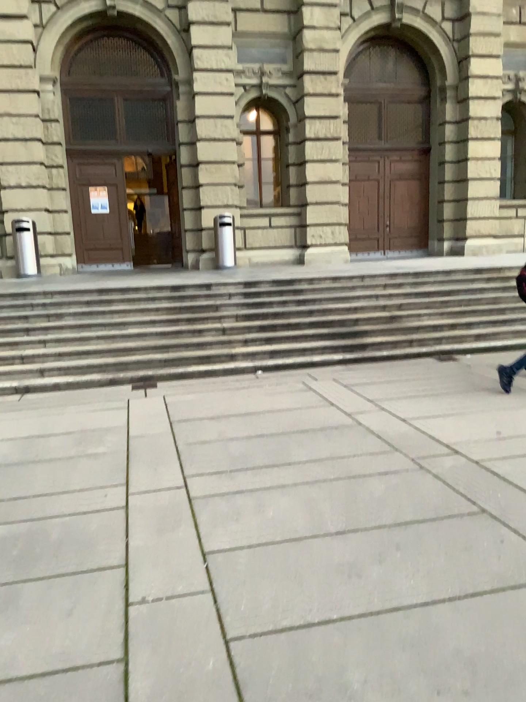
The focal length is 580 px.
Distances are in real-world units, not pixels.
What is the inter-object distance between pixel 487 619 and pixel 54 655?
1770mm

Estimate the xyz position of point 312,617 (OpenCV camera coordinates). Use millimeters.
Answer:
(215, 1167, 2482)

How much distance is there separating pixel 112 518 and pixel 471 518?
6.89 feet

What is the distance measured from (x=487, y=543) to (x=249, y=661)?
1.48m

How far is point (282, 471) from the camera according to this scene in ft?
13.5

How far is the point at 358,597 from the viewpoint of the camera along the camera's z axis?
261cm

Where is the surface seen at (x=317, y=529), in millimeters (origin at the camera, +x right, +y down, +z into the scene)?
(313, 1040, 3256)

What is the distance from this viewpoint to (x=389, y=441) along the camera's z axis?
15.2 feet

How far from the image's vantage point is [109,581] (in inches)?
111

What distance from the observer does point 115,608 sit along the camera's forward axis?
8.51ft

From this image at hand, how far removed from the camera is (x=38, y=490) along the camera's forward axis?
13.0ft

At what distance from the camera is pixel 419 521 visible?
3.30 meters

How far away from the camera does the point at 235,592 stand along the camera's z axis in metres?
2.68

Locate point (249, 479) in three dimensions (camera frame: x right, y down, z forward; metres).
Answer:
(-0.09, 0.94, 3.98)

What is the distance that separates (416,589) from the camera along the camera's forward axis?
265cm
